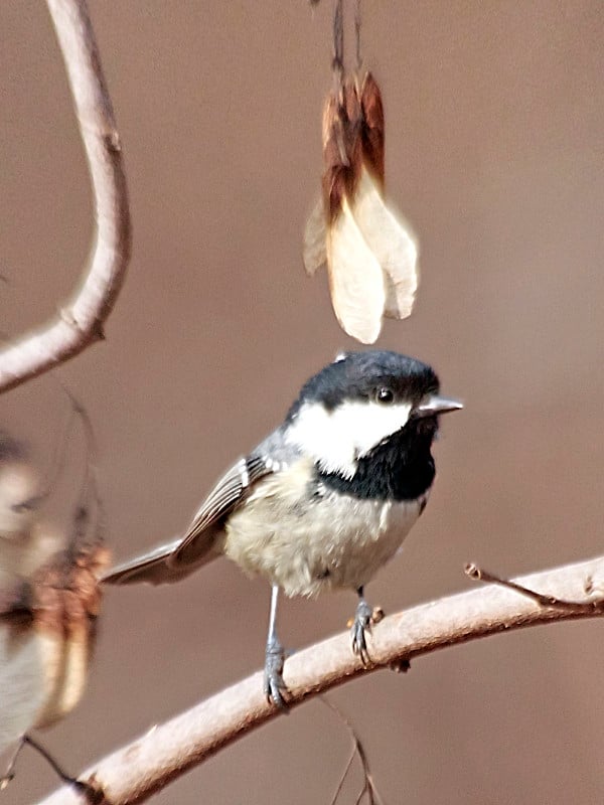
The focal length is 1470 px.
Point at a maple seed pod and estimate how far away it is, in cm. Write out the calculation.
Pixel: (359, 217)
Opposite edges: (347, 78), (371, 342)
Apparent size = sqrt((371 - 347)**2 + (342 - 78)**2) = 265 px
Physical size ~ 4.1 cm
Depth = focal length * physical size / apparent size = 1470 * 4.1 / 265 = 22.7 cm
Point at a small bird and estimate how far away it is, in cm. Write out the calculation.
Pixel: (320, 492)
Opposite edges: (160, 583), (432, 371)
Apparent size = sqrt((432 - 160)**2 + (583 - 371)**2) = 345 px
Physical size ~ 6.5 cm
Depth = focal length * physical size / apparent size = 1470 * 6.5 / 345 = 27.7 cm
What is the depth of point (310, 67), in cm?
35.4
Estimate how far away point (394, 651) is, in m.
0.24
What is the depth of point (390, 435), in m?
0.27
